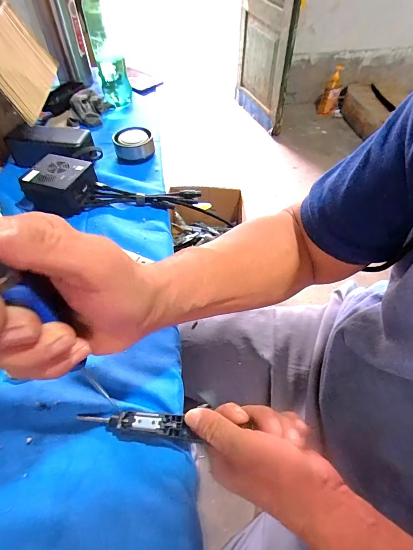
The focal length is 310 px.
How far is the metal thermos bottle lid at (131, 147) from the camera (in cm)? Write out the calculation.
Edges: (113, 144), (154, 144)
True size ≈ 7.1 cm
Apparent size = 154 - 113 = 41 px
Depth = focal length × true size / apparent size = 310 × 7.1 / 41 = 53.7 cm
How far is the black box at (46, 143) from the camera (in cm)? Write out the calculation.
Edges: (8, 151), (88, 130)
True size ≈ 13.6 cm
Apparent size = √((88 - 8)² + (151 - 130)²) = 83 px
Depth = focal length × true size / apparent size = 310 × 13.6 / 83 = 50.8 cm
